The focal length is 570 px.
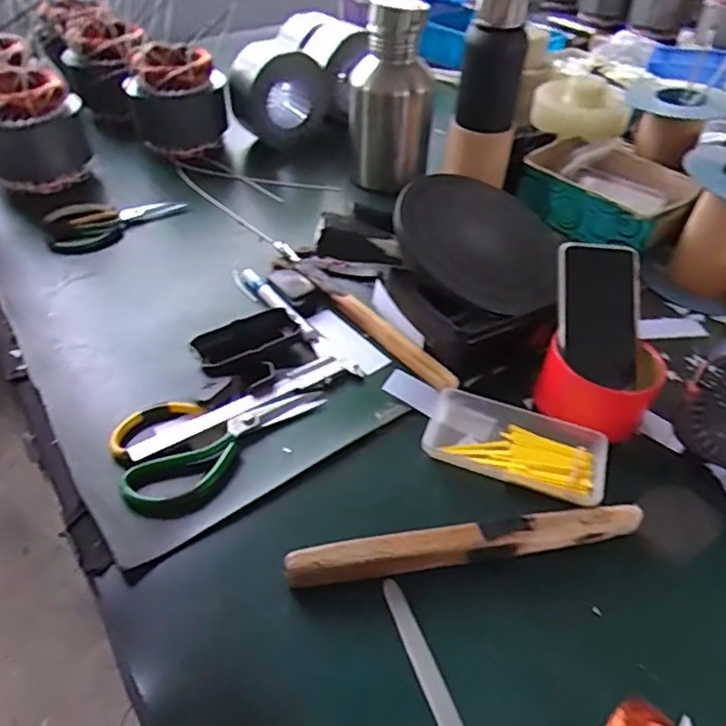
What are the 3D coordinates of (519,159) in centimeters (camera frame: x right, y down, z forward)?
(22.6, -29.4, 82.5)

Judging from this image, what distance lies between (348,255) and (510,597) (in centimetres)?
35.9

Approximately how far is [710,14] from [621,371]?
52.23 inches

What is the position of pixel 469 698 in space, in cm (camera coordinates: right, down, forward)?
(7.1, 22.4, 38.0)

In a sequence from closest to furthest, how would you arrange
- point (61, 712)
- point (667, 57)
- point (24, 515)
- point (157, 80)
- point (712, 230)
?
point (712, 230) → point (157, 80) → point (61, 712) → point (667, 57) → point (24, 515)

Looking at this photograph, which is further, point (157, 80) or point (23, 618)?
point (23, 618)

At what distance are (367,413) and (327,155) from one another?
69.0cm

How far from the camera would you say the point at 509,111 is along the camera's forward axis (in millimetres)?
736

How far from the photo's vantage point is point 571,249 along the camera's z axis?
0.561m

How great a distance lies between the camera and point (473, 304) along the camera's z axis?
57.1 cm

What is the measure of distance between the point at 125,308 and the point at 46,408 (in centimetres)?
16.5

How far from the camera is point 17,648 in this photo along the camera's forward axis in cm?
111.0

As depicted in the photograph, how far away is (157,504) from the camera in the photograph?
470mm

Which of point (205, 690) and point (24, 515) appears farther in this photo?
point (24, 515)

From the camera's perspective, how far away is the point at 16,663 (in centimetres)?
109.6

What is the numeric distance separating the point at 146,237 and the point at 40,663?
33.80 inches

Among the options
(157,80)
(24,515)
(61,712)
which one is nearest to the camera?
(157,80)

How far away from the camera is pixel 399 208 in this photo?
602 millimetres

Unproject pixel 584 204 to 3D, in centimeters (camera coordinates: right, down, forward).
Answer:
(30.2, -21.6, 77.6)

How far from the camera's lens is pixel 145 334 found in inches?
25.22

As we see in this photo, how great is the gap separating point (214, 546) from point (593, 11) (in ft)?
6.035

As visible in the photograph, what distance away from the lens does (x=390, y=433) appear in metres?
0.533

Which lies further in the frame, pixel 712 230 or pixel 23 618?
pixel 23 618
